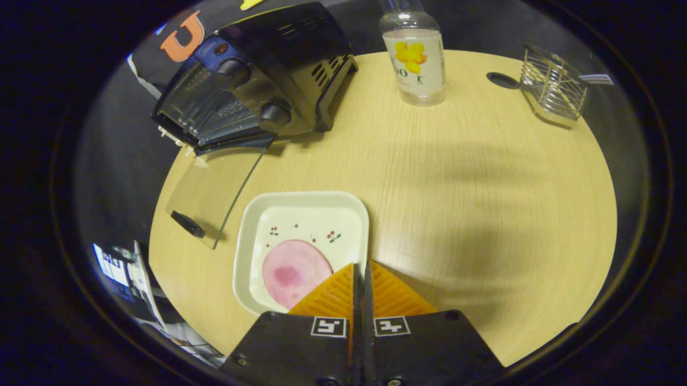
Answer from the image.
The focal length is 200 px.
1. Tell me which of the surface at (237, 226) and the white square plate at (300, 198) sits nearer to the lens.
The white square plate at (300, 198).
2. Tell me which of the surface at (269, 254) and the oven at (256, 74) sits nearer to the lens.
The oven at (256, 74).
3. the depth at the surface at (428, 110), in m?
Approx. 0.190 metres.
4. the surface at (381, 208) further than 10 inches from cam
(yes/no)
No.
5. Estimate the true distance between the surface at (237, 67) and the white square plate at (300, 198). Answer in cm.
Approx. 15.5 centimetres.
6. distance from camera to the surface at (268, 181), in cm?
Approx. 23.2 centimetres.
